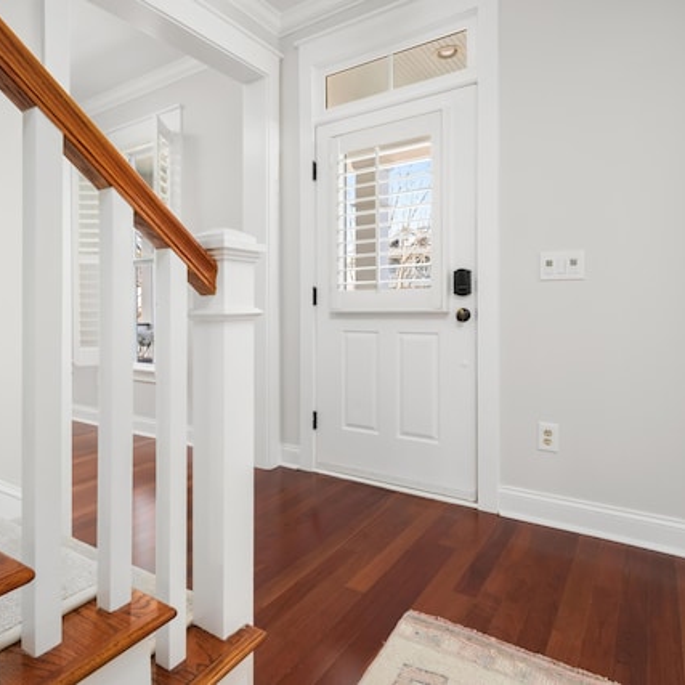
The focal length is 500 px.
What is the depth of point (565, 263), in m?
2.152
